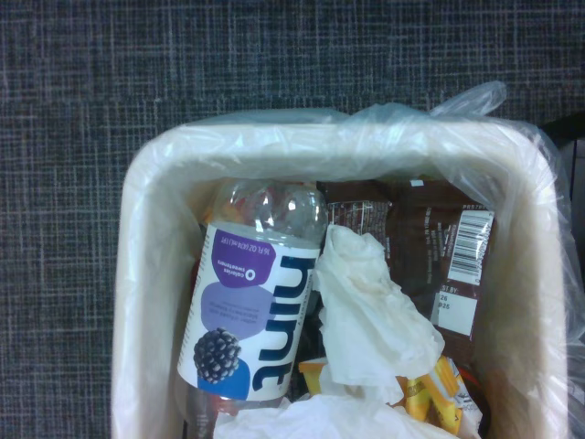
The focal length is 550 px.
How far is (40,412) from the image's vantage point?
0.610 m

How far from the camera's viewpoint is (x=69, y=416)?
60.9cm

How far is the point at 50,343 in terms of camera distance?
23.84 inches

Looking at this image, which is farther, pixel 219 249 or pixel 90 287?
pixel 90 287

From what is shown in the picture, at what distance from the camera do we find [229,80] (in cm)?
58.0

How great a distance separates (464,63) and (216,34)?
0.859 feet

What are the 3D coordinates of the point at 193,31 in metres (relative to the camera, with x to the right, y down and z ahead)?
(-0.112, -0.200, 0.579)

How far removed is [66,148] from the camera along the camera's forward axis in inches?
23.28

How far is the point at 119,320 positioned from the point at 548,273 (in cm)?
21.2

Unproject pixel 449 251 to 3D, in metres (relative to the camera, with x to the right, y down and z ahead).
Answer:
(0.078, 0.015, 0.287)

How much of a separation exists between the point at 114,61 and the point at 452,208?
17.14 inches

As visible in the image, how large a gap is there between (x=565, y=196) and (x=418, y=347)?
10.1cm

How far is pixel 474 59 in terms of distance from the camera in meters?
0.576

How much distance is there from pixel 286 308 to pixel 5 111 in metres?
0.454

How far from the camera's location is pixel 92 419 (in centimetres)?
60.9

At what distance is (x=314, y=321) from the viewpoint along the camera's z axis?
0.341m

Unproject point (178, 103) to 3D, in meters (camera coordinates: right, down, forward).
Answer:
(-0.129, -0.126, 0.584)

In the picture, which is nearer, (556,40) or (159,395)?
(159,395)

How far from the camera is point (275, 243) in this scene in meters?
0.294

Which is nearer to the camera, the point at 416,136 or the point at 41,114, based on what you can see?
the point at 416,136

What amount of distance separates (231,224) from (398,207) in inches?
3.75
